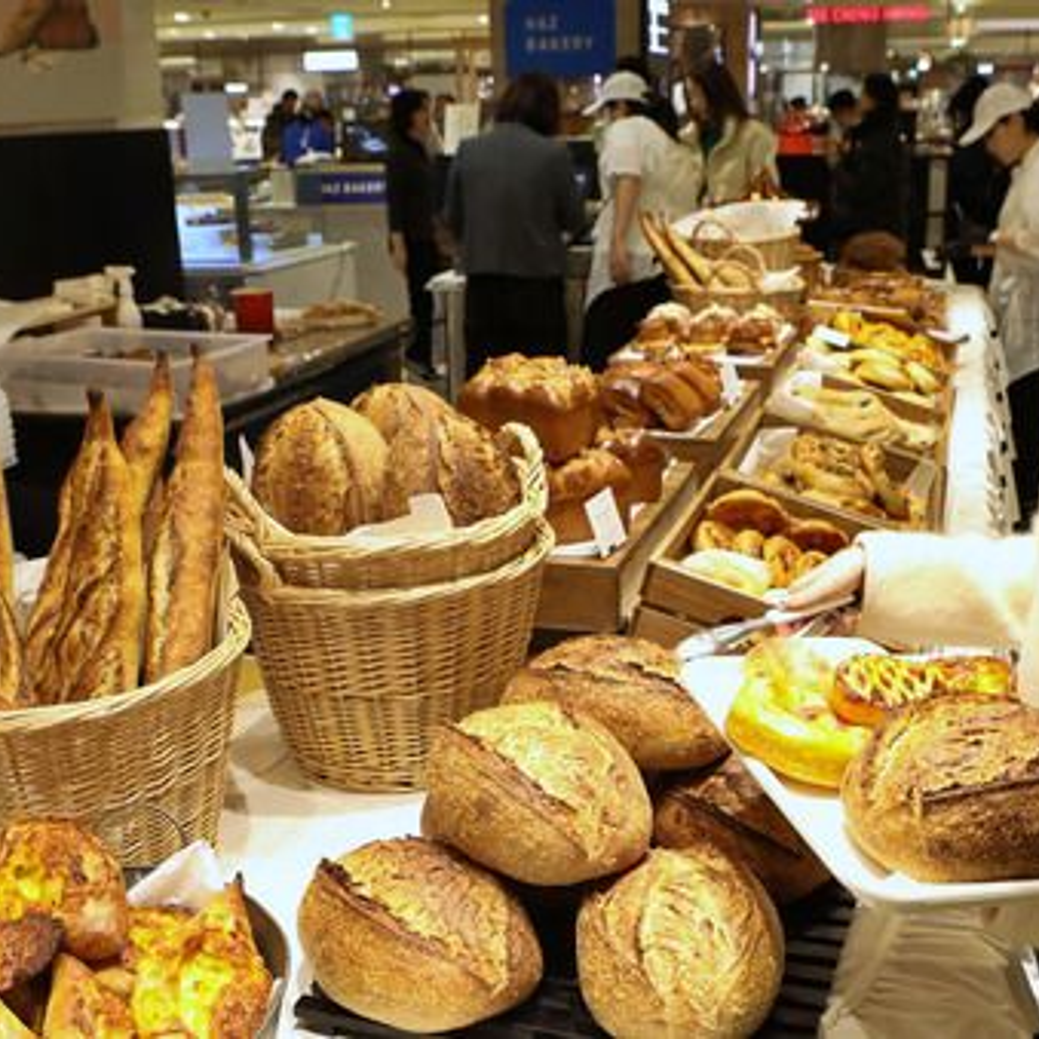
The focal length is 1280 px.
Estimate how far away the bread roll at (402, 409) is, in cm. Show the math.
Edges: (351, 404), (456, 413)
True size ~ 12.2 cm
Size in pixels = sqrt((456 - 351)**2 + (413 - 404)**2) = 105 px
Distance from the camera = focal length * true size / size in pixels = 1280 * 12.2 / 105 = 148.7 cm
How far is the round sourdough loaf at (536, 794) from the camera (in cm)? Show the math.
Edges: (422, 805), (652, 805)
True size ~ 17.9 cm
Size in pixels = 652 - 422 = 230 px
Distance from the camera = focal length * true size / size in pixels = 1280 * 17.9 / 230 = 99.6 cm
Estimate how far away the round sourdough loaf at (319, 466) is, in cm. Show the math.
Edges: (253, 467), (387, 466)
True size ~ 14.0 cm
Size in pixels = sqrt((387 - 253)**2 + (467 - 466)**2) = 134 px
Distance from the camera = focal length * true size / size in pixels = 1280 * 14.0 / 134 = 133.7 cm
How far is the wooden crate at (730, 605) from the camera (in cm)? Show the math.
Edges: (639, 606), (869, 525)
True size ~ 30.9 cm
Size in pixels = sqrt((869 - 639)**2 + (606 - 525)**2) = 244 px
Distance from the camera = focal length * true size / size in pixels = 1280 * 30.9 / 244 = 162.1 cm
